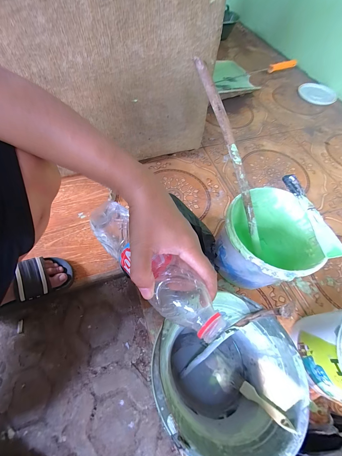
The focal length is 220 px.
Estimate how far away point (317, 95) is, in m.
1.076
